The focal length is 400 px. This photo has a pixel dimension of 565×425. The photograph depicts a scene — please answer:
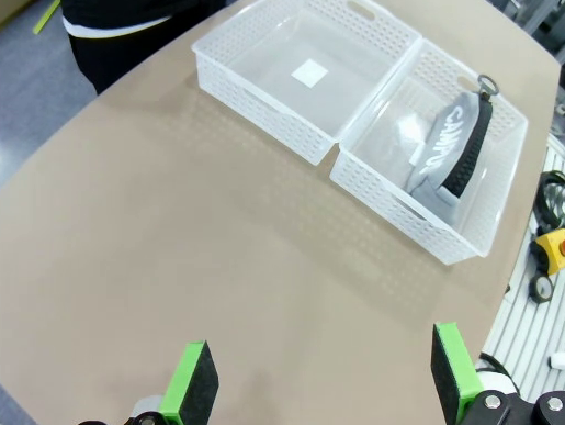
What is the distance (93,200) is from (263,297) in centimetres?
22.3

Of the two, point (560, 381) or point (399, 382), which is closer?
point (399, 382)

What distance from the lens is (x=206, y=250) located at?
0.428 meters

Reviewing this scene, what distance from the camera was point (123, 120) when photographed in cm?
47.3

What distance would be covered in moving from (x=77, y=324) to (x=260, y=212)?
240mm

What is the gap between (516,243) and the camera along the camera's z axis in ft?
1.736

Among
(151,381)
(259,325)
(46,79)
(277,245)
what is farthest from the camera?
(46,79)

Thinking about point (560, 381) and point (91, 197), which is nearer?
point (91, 197)

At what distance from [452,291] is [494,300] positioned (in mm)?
72

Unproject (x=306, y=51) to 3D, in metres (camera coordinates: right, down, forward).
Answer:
(0.037, -0.251, 0.585)

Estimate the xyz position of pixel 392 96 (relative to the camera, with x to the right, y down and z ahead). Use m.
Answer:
(0.169, -0.181, 0.585)

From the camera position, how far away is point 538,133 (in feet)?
2.134

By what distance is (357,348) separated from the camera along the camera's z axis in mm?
418

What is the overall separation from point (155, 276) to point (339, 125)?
0.312 m

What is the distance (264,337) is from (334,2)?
52.3 cm

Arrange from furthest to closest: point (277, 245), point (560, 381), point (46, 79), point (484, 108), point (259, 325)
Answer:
point (46, 79)
point (560, 381)
point (484, 108)
point (277, 245)
point (259, 325)

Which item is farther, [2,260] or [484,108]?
[484,108]

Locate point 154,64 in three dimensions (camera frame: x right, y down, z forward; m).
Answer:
(-0.181, -0.211, 0.520)

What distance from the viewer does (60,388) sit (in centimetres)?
33.4

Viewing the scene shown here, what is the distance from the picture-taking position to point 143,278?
15.79 inches

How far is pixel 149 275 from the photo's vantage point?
404 millimetres

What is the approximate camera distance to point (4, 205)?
395 millimetres

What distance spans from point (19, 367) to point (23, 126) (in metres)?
1.470
